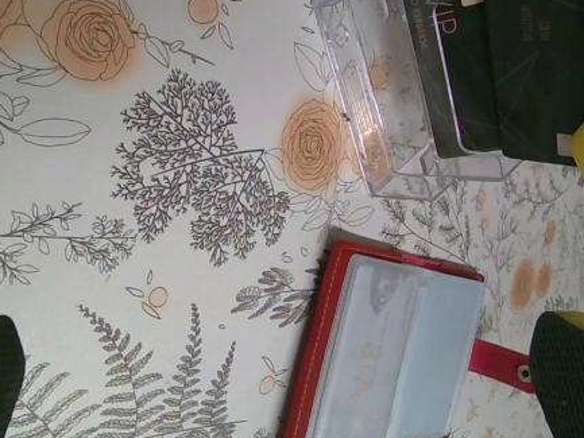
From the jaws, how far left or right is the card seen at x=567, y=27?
Right: 112 millimetres.
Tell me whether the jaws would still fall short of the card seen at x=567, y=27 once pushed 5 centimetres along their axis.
Yes.
